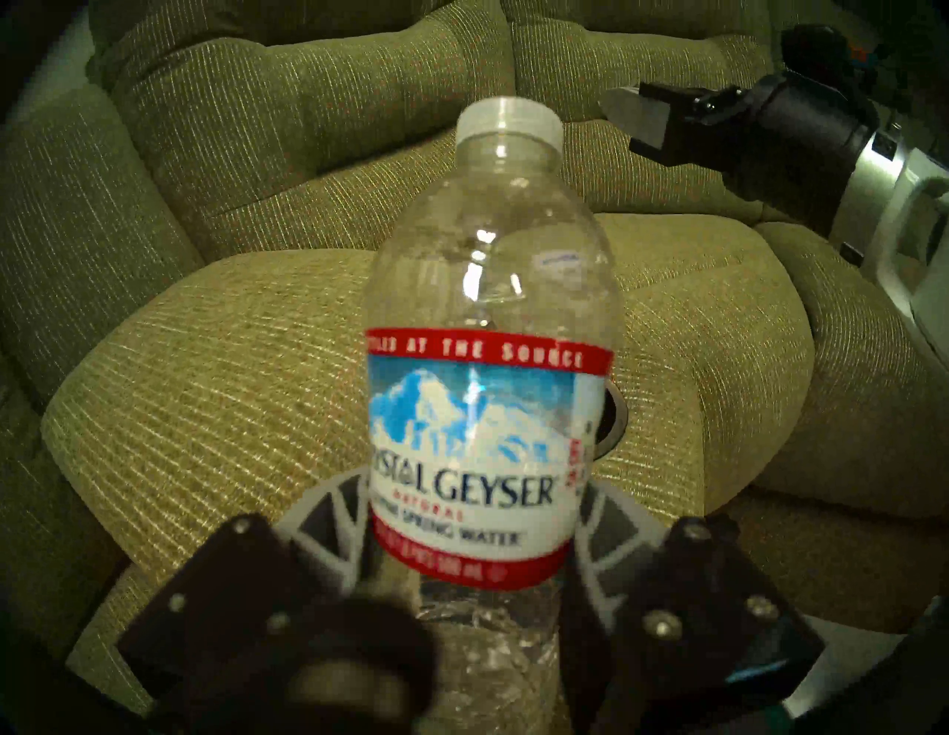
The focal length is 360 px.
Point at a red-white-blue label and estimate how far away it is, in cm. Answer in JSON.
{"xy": [475, 425], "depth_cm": 7.1}
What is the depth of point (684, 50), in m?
0.626
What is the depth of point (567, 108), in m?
0.684
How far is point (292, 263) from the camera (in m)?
0.327
